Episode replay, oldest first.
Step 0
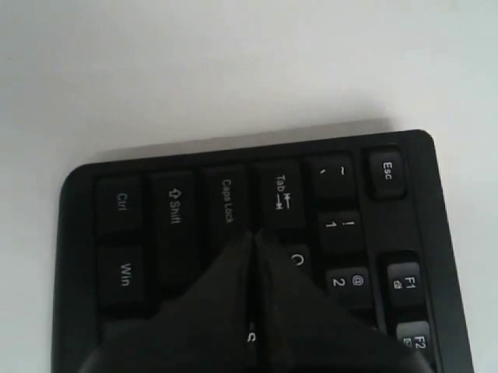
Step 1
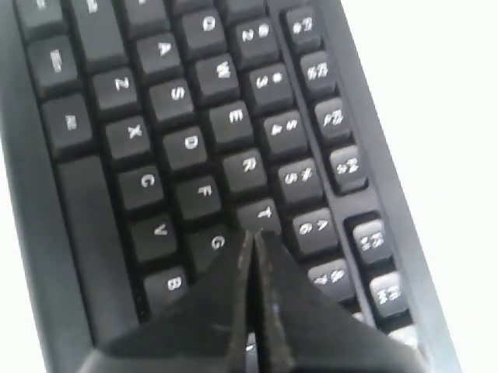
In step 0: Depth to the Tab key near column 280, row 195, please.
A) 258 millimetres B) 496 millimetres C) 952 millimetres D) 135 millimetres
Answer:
D)
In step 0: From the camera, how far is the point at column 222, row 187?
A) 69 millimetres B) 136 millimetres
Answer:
B)
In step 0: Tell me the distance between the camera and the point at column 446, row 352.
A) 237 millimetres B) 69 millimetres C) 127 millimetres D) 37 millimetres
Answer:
C)
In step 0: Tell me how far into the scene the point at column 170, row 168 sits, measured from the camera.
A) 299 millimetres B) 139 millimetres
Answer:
B)
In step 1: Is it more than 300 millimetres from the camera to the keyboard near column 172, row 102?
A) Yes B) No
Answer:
B)
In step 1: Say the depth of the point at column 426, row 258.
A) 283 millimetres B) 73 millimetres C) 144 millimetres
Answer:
C)
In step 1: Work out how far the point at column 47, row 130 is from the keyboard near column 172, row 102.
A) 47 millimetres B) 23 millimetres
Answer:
A)
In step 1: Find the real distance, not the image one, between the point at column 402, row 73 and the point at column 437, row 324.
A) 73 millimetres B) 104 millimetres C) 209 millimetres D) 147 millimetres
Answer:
B)
